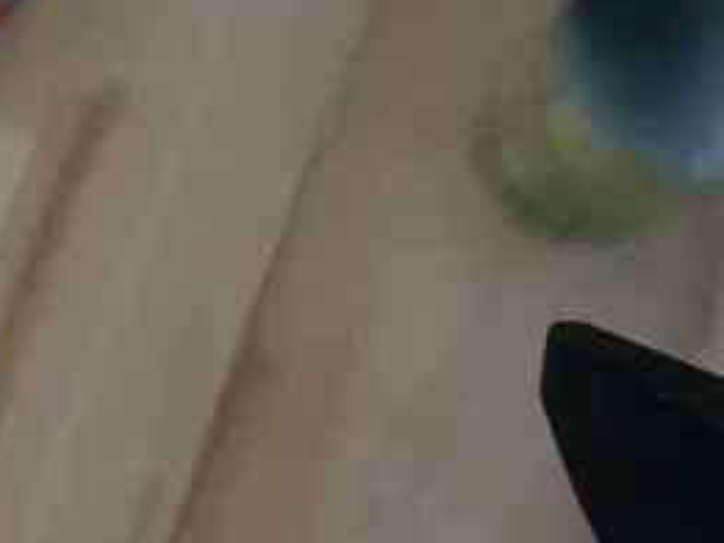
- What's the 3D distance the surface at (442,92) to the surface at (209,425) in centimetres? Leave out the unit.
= 13.9
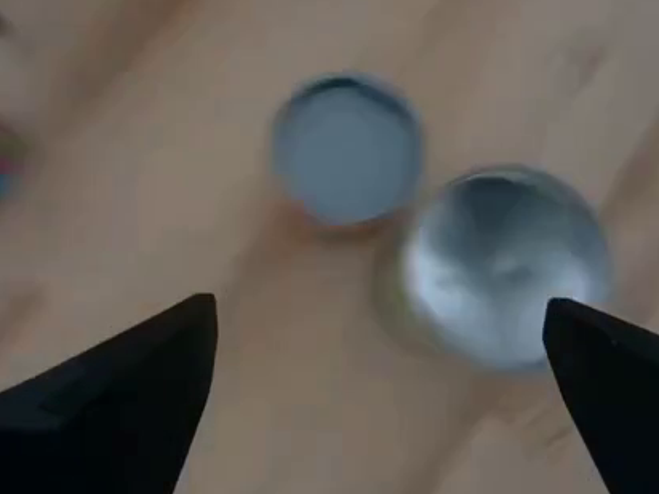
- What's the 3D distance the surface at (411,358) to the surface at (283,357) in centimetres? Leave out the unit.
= 6.4
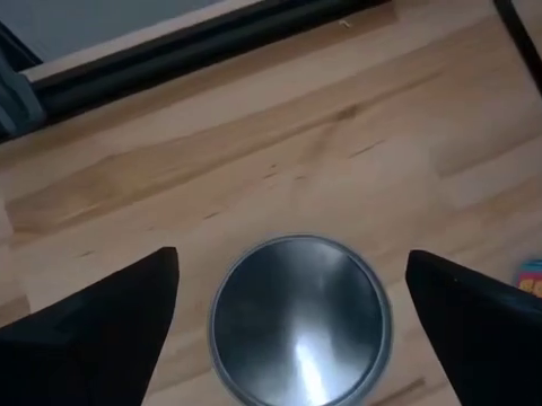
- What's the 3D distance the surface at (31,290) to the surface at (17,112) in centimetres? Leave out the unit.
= 10.6
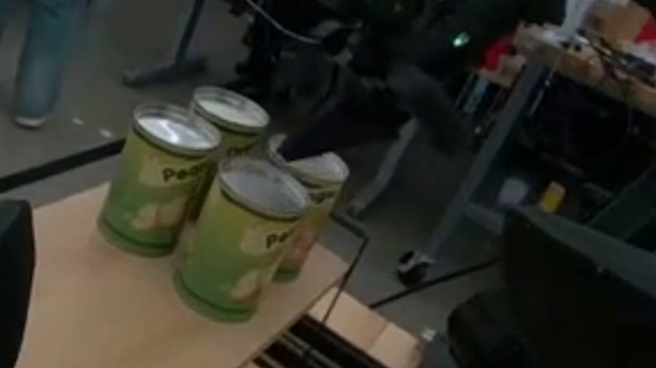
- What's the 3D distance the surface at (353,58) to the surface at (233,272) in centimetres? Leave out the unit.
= 16.7
